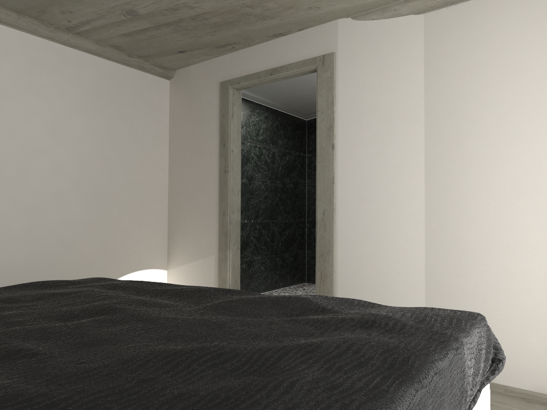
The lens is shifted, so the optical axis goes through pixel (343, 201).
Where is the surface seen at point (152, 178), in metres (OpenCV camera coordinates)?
(-2.10, -0.26, 5.13)

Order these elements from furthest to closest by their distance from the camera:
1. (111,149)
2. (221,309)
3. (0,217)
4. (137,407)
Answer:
(111,149), (0,217), (221,309), (137,407)

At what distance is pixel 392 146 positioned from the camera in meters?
3.66

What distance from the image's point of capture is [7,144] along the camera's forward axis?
383 centimetres

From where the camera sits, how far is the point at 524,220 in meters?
3.09

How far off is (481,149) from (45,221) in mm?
3714

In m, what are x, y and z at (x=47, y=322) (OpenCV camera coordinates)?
(-0.98, 0.40, 1.55)

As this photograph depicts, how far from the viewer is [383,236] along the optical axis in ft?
12.1

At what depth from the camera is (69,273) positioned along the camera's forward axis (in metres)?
4.28

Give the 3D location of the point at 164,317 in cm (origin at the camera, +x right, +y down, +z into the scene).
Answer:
(-59, 38, 154)

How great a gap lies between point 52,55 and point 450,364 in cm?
447

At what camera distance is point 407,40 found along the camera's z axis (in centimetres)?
363

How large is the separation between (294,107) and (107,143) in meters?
3.17

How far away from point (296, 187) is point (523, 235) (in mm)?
5070

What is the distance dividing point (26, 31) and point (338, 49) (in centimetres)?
265

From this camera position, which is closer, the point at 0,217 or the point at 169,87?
the point at 0,217

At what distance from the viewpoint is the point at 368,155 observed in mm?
3751

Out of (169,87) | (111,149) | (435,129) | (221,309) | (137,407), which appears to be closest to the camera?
(137,407)

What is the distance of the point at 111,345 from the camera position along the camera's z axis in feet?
4.10

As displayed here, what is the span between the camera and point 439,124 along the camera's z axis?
3.47m

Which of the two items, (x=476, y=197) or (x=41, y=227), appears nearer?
(x=476, y=197)

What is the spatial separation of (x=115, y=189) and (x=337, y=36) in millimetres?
2710
